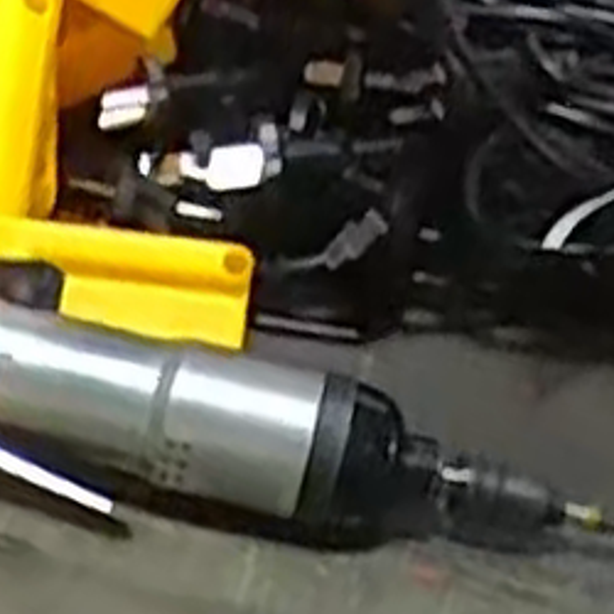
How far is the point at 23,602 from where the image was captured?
39.2 centimetres

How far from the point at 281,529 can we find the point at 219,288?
76 millimetres

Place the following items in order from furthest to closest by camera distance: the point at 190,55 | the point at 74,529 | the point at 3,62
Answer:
the point at 190,55 → the point at 3,62 → the point at 74,529

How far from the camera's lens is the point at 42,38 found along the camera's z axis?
0.48 metres

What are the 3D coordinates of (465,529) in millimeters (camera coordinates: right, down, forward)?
(42, 60, 431)

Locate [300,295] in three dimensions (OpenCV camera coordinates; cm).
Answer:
(-0.2, -0.3, 50.7)

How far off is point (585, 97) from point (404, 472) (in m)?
0.14

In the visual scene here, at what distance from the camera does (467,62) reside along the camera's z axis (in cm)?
47.1

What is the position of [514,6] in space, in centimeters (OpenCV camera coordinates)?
(6.4, -9.4, 50.3)

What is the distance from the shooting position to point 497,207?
1.587 ft

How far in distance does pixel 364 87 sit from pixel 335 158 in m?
0.04

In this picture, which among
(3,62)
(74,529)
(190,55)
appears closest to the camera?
(74,529)

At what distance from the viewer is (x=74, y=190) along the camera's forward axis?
517mm

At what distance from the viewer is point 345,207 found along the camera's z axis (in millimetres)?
487

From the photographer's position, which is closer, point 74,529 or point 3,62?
point 74,529

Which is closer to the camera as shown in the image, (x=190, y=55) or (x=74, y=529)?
(x=74, y=529)

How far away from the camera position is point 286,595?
1.328ft

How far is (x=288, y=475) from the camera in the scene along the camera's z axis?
0.41 metres

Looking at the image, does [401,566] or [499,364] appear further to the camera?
[499,364]

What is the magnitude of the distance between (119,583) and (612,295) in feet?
0.64

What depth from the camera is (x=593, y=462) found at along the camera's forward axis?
0.49 meters

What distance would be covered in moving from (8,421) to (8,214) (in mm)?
74

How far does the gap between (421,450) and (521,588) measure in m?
0.04
